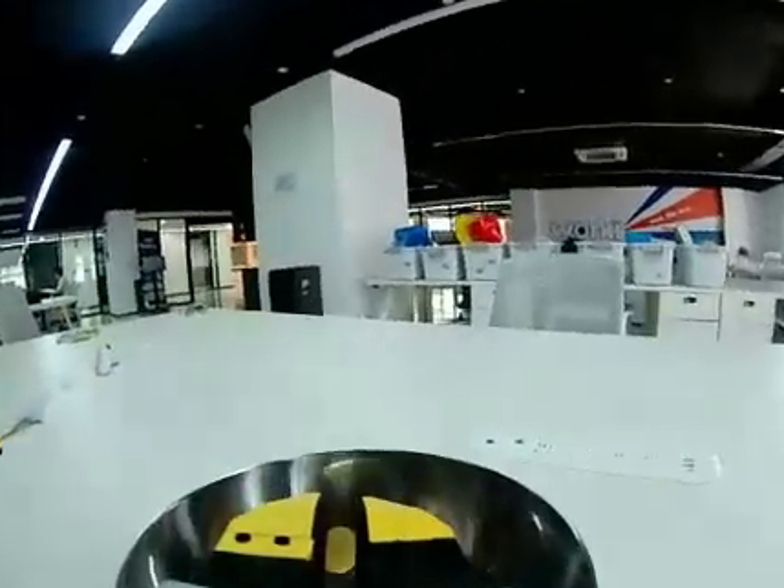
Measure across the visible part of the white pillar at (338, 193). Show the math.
Physical size ≈ 135.2 cm
Opposite edges: (255, 197), (407, 190)
Apparent size = √((407 - 255)² + (197 - 190)²) = 152 px
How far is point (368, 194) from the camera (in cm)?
297.5
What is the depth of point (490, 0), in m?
1.81
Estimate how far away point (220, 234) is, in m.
5.54
